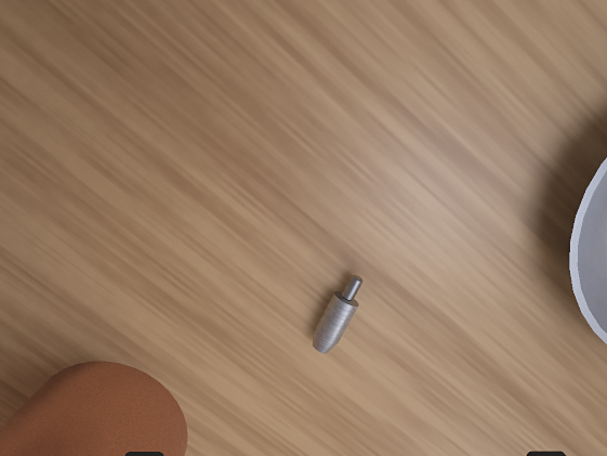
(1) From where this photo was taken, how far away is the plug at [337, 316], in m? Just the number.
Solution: 0.188
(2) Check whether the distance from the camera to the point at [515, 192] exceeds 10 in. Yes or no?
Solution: No.
